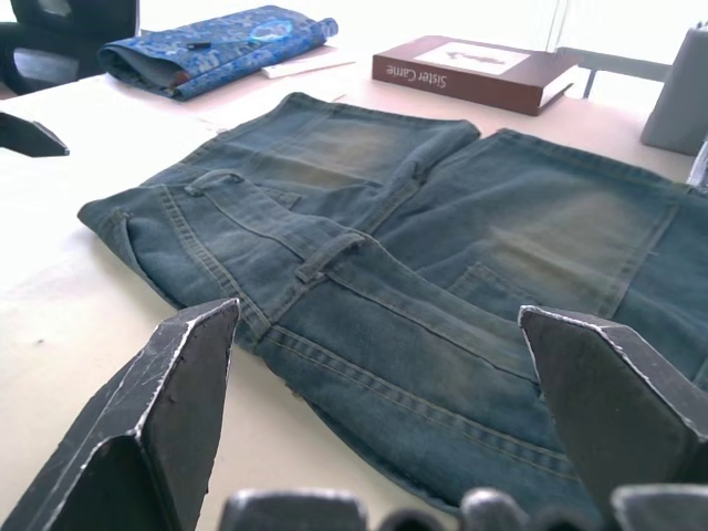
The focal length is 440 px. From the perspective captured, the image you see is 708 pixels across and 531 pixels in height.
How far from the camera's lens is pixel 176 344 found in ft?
0.239

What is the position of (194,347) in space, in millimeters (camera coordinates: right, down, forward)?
(-28, 14, 77)

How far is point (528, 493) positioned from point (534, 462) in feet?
0.050

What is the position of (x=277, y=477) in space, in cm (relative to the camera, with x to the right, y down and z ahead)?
(-3.7, 10.2, 21.1)

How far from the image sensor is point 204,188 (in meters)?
0.403

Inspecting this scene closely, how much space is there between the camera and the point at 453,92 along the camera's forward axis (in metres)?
0.603

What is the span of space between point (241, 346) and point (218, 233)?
0.119 meters

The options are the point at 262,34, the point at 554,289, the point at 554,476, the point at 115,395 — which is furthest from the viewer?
the point at 262,34

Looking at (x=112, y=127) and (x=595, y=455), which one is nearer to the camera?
(x=595, y=455)

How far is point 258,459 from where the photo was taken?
0.714 ft

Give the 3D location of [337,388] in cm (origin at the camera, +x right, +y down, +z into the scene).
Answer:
(-0.8, 6.4, 22.9)

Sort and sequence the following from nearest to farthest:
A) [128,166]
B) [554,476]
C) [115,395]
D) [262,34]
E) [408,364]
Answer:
[115,395]
[554,476]
[408,364]
[128,166]
[262,34]

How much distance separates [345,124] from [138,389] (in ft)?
1.623

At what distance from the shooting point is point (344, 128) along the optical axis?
50.8cm

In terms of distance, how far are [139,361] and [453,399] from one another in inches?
7.22

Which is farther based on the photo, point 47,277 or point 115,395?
point 47,277

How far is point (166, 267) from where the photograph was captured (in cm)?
30.4

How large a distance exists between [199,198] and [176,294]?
0.130 metres

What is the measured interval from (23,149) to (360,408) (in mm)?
287

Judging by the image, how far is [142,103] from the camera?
23.59 inches

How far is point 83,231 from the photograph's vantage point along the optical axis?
37.4 centimetres

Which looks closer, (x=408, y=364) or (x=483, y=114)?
(x=408, y=364)

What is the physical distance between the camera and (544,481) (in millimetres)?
193
